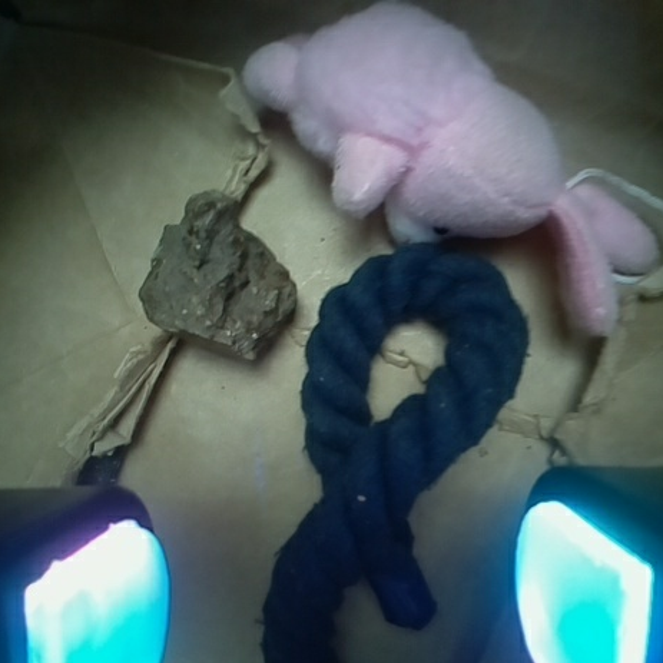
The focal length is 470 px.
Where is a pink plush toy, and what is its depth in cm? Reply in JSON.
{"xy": [431, 122], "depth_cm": 9.1}
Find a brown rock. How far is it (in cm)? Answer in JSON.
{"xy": [219, 278], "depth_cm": 9.7}
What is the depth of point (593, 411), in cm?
10.6
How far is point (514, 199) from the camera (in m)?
0.094
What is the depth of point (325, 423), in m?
0.105
